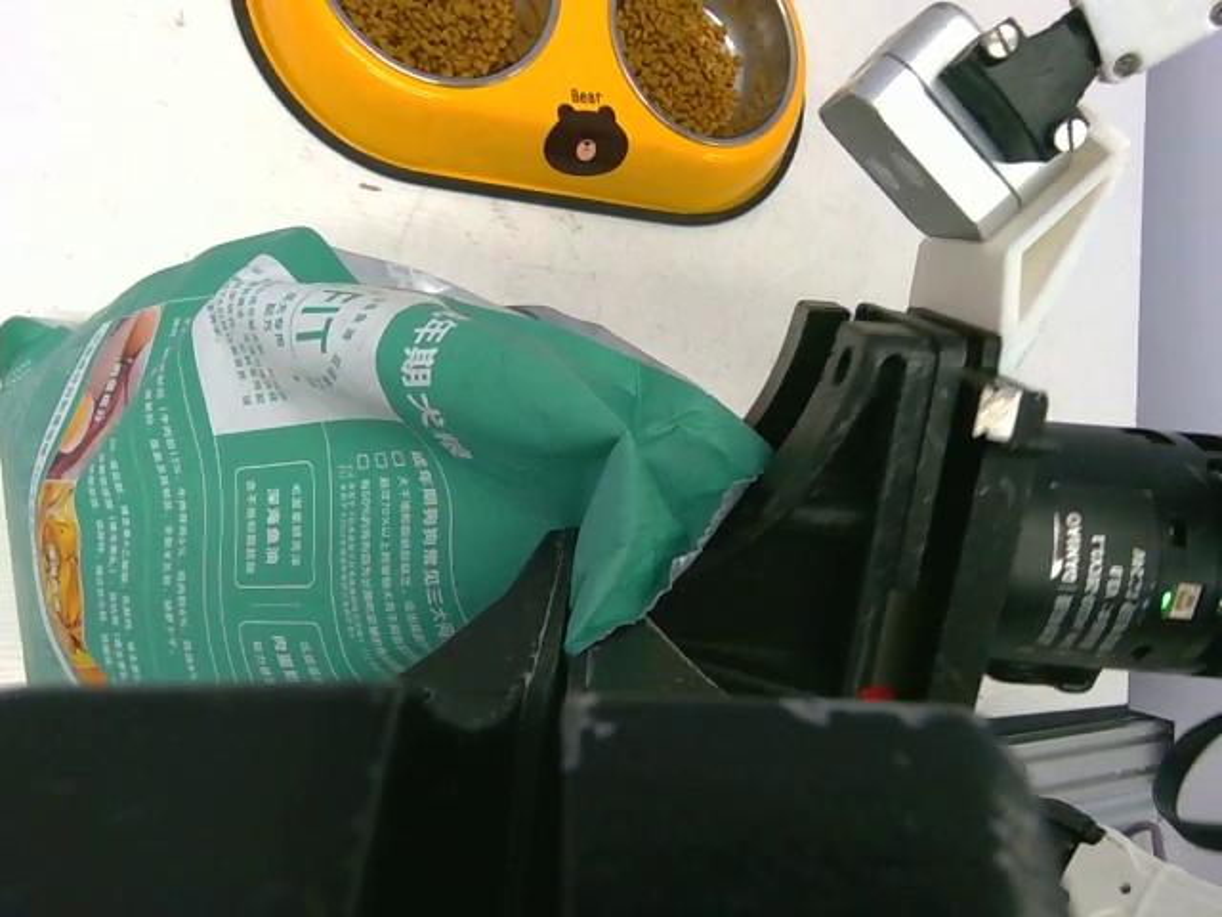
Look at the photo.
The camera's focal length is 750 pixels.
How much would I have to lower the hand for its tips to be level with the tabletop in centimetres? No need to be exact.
32 cm
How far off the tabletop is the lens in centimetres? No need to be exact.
46 cm
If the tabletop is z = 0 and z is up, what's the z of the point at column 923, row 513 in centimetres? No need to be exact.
35 cm
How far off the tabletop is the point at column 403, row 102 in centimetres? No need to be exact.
4 cm
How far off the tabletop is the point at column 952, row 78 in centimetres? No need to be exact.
36 cm
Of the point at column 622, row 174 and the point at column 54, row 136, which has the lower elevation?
the point at column 54, row 136
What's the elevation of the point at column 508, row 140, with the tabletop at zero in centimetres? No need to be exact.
3 cm
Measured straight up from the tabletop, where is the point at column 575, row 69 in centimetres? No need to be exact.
5 cm
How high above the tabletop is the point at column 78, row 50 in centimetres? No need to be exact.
0 cm
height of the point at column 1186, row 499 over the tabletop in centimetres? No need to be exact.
36 cm
